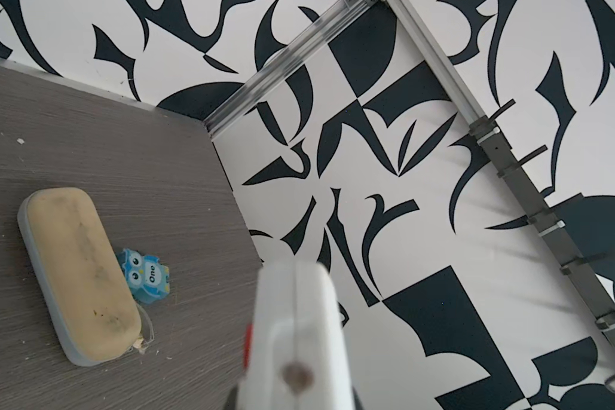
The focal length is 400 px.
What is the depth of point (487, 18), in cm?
67.2
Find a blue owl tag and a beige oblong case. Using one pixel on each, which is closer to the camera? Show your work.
Blue owl tag: at (144, 275), depth ≈ 49.8 cm
Beige oblong case: at (79, 275), depth ≈ 39.8 cm
Compare the depths: 39.8 < 49.8
Closer to the camera: beige oblong case
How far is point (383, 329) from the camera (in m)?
0.715
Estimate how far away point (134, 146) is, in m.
0.636
